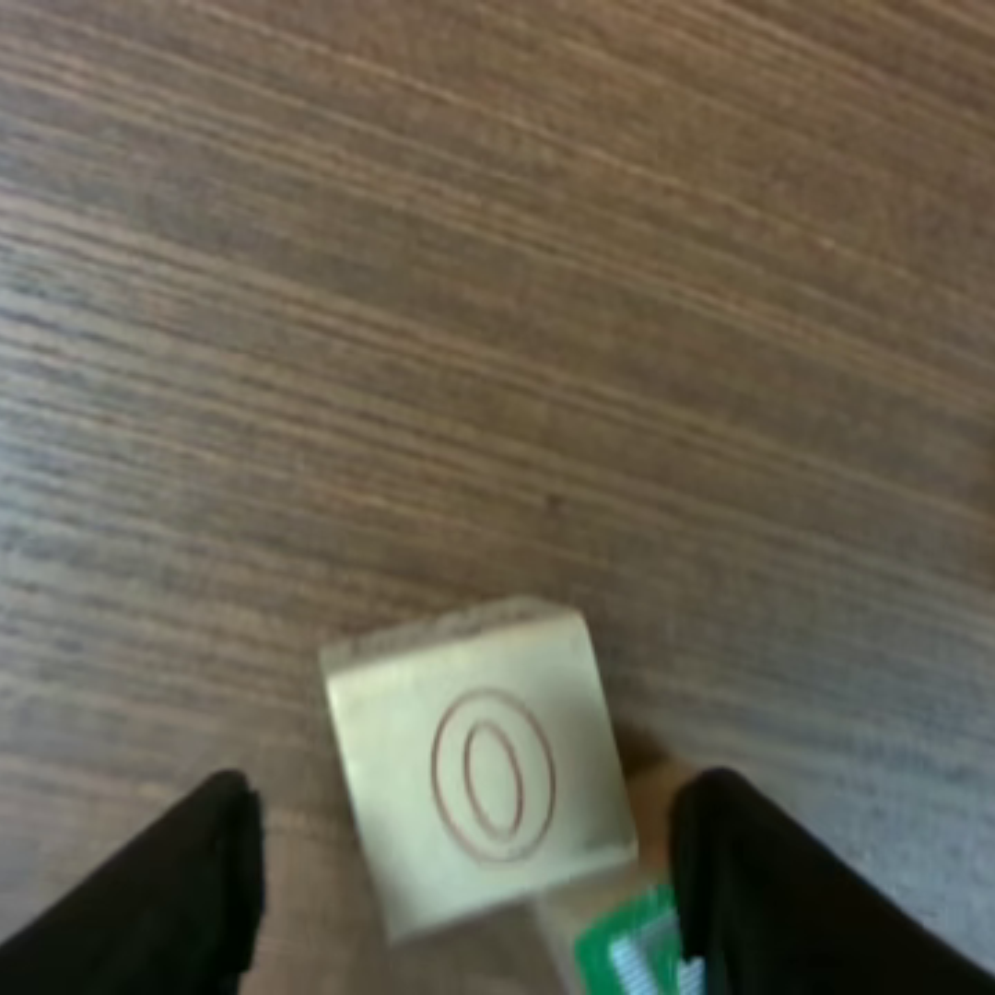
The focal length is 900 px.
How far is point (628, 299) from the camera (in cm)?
14.2
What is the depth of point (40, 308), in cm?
12.5
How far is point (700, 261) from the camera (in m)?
0.145
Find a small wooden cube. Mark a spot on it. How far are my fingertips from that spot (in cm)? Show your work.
Where the fingertips would meet: pixel (475, 817), depth ~ 9.5 cm
Small wooden cube: pixel (465, 692), depth ~ 9.9 cm
Ahead = object depth - fingertip depth = 9.9 - 9.5 = 0.4 cm
Right of the fingertips ~ -0.1 cm
Down from the fingertips ~ -1.3 cm
Total distance = sqrt(ahead**2 + right**2 + down**2) = sqrt(0.4**2 + (-0.1)**2 + (-1.3)**2) = 1.4 cm
